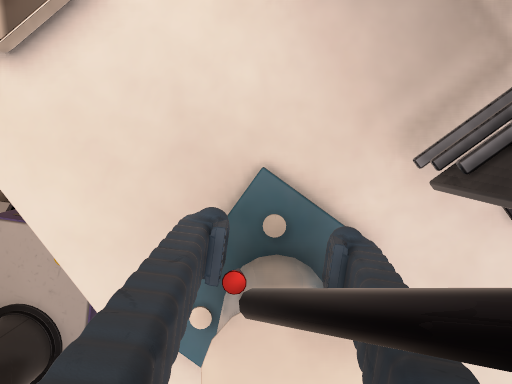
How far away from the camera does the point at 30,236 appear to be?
99.3 cm

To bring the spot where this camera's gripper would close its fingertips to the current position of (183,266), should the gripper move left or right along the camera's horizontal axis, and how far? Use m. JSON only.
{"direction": "left", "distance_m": 0.044}

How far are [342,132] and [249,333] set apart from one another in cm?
20.3

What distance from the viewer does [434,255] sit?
1.257 ft

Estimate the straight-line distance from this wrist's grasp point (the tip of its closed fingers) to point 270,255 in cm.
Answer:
8.0

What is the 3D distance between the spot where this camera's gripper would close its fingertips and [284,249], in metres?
0.079

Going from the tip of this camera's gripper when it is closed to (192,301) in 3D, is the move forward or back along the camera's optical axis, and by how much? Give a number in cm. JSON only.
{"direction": "back", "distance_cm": 9.7}

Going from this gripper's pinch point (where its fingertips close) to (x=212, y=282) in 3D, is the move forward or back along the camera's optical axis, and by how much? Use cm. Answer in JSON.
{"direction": "back", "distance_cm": 3.0}

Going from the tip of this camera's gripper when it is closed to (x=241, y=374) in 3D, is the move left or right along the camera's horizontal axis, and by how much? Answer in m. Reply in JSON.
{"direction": "left", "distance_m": 0.022}

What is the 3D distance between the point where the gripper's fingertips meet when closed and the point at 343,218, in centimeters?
10.7

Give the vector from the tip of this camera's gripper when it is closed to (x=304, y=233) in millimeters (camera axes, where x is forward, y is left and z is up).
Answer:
(76, -28, 6)

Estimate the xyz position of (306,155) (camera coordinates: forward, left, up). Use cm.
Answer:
(38.1, -4.4, 3.2)

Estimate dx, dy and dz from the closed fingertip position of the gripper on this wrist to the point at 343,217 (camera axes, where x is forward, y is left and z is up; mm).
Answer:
(85, -64, 19)

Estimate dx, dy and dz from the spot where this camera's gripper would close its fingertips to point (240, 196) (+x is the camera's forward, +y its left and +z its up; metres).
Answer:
(0.088, 0.028, 0.038)

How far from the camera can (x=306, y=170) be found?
0.382 meters

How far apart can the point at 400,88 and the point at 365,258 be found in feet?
0.611

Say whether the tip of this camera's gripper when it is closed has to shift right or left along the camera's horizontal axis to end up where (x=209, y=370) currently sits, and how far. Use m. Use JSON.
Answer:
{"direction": "left", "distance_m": 0.040}

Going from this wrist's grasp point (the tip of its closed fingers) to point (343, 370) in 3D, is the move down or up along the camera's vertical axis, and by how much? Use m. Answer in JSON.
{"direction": "down", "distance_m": 0.059}

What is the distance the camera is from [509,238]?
0.379 meters

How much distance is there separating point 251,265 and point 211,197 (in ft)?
0.240
